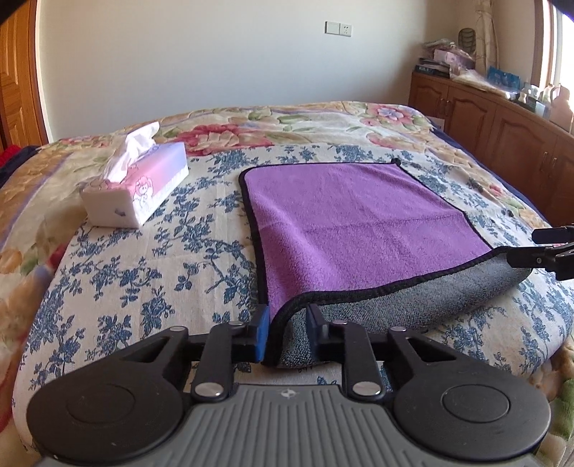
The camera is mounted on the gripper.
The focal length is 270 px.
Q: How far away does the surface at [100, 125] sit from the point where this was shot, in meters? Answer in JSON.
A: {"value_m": 1.105}
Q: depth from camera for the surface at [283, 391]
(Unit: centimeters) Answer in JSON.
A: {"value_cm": 5.9}
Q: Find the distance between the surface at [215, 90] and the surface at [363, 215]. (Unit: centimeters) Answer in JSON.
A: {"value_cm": 130.3}
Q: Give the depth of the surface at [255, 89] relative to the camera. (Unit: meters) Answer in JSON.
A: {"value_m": 1.238}
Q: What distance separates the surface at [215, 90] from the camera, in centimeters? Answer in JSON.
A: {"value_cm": 118.8}
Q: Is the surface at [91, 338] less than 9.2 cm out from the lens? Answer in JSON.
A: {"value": false}
